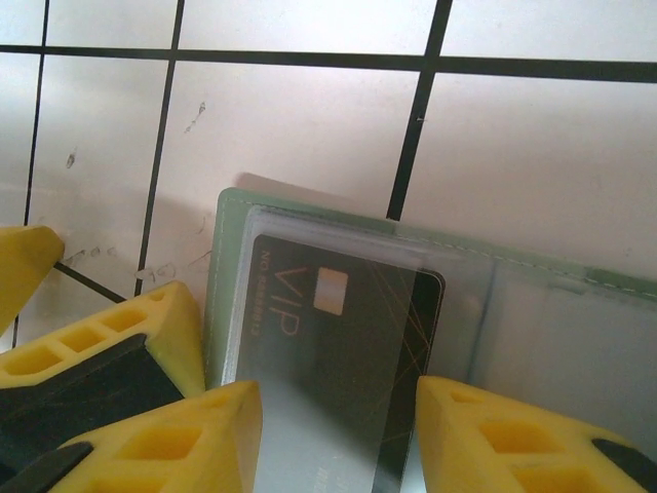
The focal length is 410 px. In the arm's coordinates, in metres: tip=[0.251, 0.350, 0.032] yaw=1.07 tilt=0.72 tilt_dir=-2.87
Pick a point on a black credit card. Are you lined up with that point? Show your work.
Black credit card: pixel (339, 328)
Spot straight below the gripper: (358, 388)
Error right in the picture: about -0.005 m
Error up in the picture: about 0.015 m
Picture right, in the arm's axes = (cos(yaw), sin(yaw)) = (cos(1.07), sin(1.07)) = (0.480, 0.877)
Picture up, in the arm's axes = (-sin(yaw), cos(yaw)) = (-0.877, 0.480)
Move = error right * picture right + error up * picture up = -0.005 * (0.480, 0.877) + 0.015 * (-0.877, 0.480) = (-0.016, 0.003) m
New position = tip + move = (0.251, 0.350) + (-0.016, 0.003) = (0.235, 0.353) m
Distance to move = sqrt((-0.016)^2 + 0.003^2) = 0.016 m
Lined up (within 0.02 m)? 0.016 < 0.02, so yes
